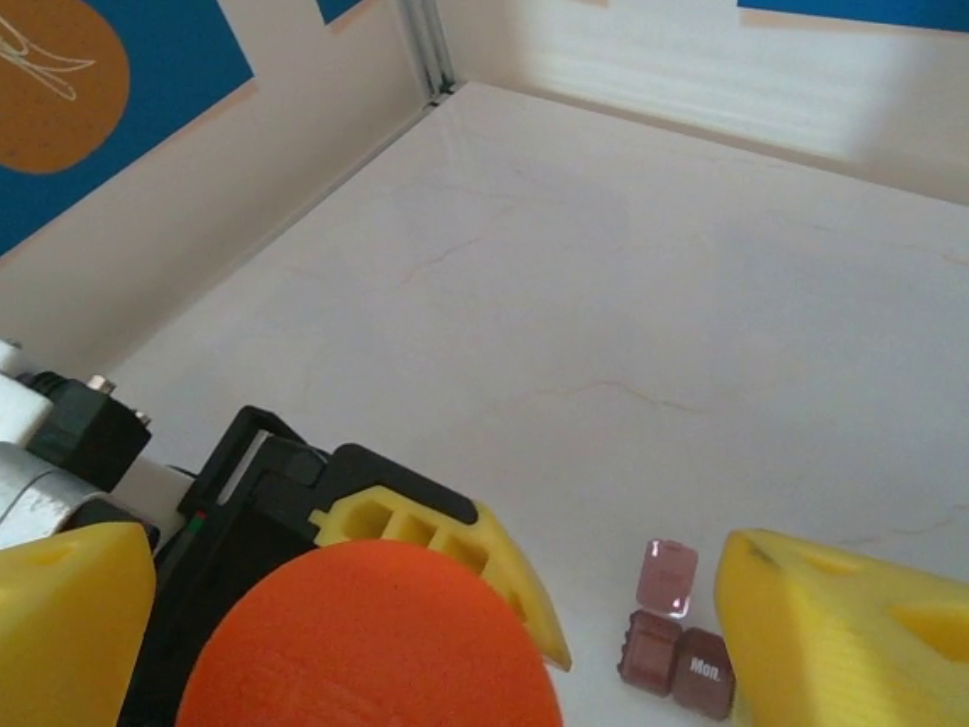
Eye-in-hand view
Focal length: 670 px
I'm teleoperating. How do I nudge the gripper in its own frame to get to the containers @ (677, 656)? right 13.3 cm, then down 24.9 cm, then forward 16.9 cm
